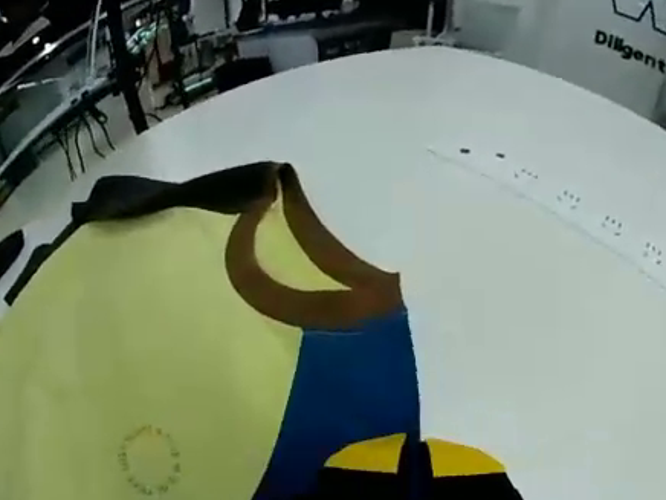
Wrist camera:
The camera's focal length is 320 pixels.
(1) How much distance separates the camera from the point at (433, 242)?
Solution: 18.8 cm.
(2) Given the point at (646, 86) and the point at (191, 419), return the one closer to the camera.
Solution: The point at (191, 419) is in front.
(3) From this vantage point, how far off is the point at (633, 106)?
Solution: Approximately 128.1 cm.
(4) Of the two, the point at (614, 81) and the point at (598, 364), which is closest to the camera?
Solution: The point at (598, 364) is in front.
